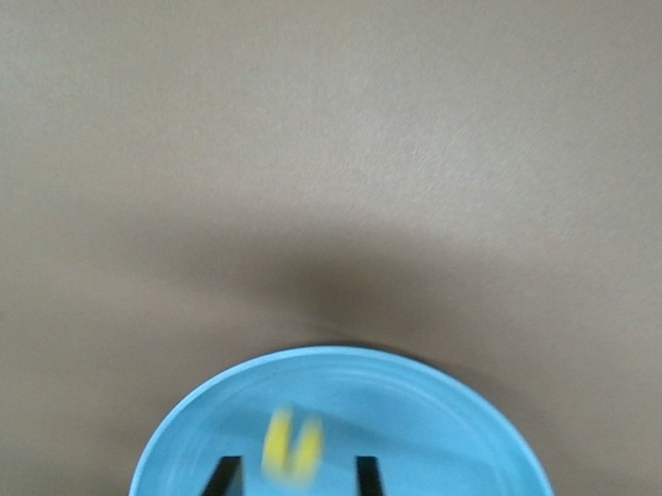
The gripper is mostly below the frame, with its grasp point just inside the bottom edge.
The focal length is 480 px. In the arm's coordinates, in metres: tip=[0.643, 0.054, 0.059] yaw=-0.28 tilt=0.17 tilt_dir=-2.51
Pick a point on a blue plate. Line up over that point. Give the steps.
Blue plate: at (451, 455)
Spot straight below the gripper: (318, 406)
Gap right in the picture ≈ 0.062 m
Gap up in the picture ≈ -0.024 m
Picture right, in the arm's axes = (cos(yaw), sin(yaw)) = (cos(-0.28), sin(-0.28)) = (0.961, -0.276)
Picture up, in the arm's axes = (-sin(yaw), cos(yaw)) = (0.276, 0.961)
Move = gap right × picture right + gap up × picture up = 0.062 × (0.961, -0.276) + (-0.024) × (0.276, 0.961) = (0.053, -0.040) m
Target = tip + move = (0.643, 0.054) + (0.053, -0.040) = (0.696, 0.014) m
Distance to move = √(0.053² + (-0.040)²) = 0.066 m
Lined up before moving (within 0.02 m)? 0.066 ≥ 0.02, so no
